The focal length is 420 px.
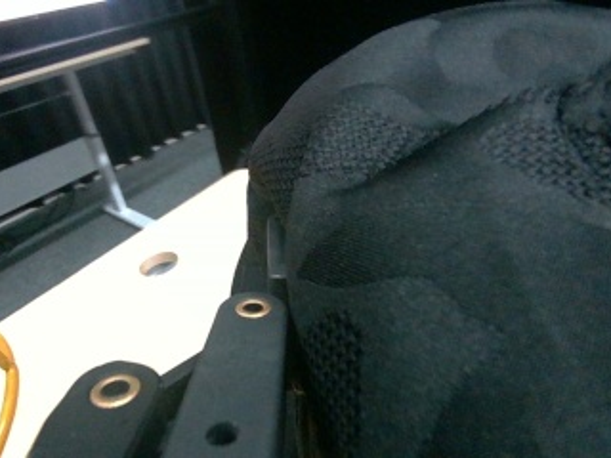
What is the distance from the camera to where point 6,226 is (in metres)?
1.90

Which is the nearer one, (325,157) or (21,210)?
(325,157)

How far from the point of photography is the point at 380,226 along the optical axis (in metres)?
0.07

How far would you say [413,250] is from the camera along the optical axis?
0.207ft

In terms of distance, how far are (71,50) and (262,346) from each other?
50.05 inches

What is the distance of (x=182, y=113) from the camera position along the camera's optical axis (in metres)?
2.59

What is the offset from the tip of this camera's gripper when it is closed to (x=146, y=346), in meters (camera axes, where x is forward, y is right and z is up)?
(0.273, -0.153, -0.106)

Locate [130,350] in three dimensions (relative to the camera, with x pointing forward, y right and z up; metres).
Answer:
(0.384, -0.168, -0.117)

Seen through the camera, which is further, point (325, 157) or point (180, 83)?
point (180, 83)

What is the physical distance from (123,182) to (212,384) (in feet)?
7.82

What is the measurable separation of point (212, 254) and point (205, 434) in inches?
18.15

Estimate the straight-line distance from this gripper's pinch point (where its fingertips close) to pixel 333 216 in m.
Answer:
0.04

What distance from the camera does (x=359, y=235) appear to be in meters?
0.07

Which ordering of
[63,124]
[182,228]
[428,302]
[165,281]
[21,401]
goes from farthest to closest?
[63,124] > [182,228] > [165,281] > [21,401] > [428,302]

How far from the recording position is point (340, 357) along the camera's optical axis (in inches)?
2.64

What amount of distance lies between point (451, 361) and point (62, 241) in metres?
2.01

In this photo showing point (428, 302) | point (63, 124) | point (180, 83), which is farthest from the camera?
point (180, 83)

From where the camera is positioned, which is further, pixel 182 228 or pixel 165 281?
pixel 182 228

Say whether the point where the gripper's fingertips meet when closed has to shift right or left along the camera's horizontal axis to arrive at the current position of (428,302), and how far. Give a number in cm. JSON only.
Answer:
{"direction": "right", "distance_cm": 1.8}

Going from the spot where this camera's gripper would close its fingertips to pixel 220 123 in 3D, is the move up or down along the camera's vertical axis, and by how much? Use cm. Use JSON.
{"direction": "up", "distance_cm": 33.8}

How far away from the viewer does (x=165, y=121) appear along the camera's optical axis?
2.49 meters

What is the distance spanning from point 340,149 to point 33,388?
0.41 metres

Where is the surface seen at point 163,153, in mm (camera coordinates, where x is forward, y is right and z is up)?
(2506, -886, 469)

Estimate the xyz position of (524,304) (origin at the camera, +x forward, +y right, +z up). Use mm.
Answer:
(55, 28, -10)

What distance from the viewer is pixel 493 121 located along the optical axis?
0.219 ft

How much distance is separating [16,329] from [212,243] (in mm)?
238

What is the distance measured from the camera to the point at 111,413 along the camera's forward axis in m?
0.06
